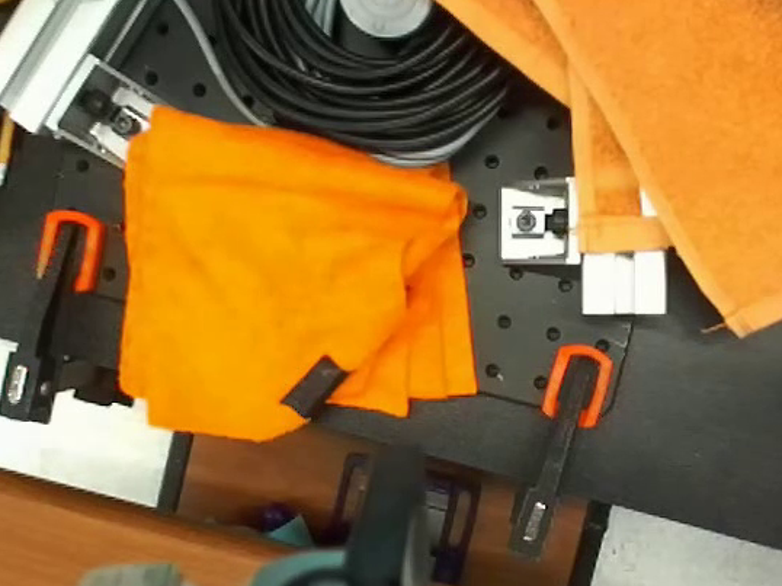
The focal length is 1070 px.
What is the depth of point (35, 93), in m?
0.504
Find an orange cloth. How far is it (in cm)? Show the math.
Pixel: (292, 237)
Endpoints: (130, 271), (463, 279)
Apparent size = sqrt((463 - 130)^2 + (279 - 271)^2) = 333 px
True size: about 16.5 cm
Distance from the camera = focal length * true size / apparent size = 1070 * 16.5 / 333 = 53.0 cm
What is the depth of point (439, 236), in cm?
50.6
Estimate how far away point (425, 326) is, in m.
0.530
